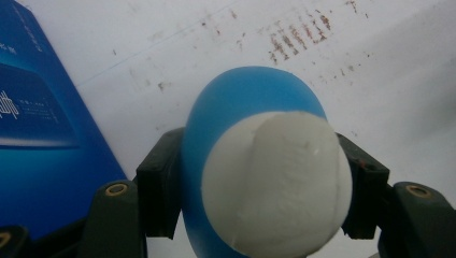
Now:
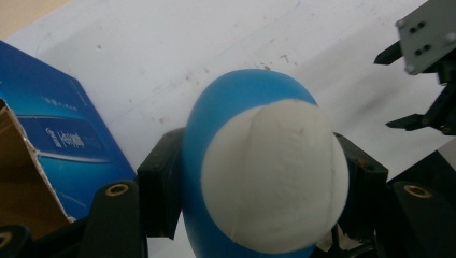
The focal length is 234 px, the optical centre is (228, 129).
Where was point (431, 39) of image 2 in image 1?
out of view
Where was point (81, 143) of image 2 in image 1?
[13, 110]
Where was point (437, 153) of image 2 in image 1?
out of view
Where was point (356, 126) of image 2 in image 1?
[446, 115]
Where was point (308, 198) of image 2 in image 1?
moved
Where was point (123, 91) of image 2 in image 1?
[103, 37]
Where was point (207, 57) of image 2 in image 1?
out of view
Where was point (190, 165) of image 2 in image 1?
on the gripper
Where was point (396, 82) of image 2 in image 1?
out of view
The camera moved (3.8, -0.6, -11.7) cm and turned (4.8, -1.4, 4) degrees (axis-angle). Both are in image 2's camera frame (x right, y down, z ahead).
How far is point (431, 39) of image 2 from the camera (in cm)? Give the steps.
Match in image 1: out of view, so can't triangulate
Depth ≈ 18.6 cm
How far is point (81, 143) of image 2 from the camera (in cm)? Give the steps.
Match in image 1: (13, 110)
Lens distortion: small
Without the rotation = (13, 110) rotated by (-4.8, 1.4, -4) degrees = (23, 144)
Parallax in x = 23 − 81 = -58 px
Pixels from centre = 23 − 228 = -205 px
Depth = (focal length × move right − pixels from centre × move ahead) ÷ parallax = (234 × 3.8 − (-205) × (-11.7)) ÷ (-58) = (889.2 − 2398.5) ÷ (-58) = -1509.3 ÷ (-58) = 26.0 cm
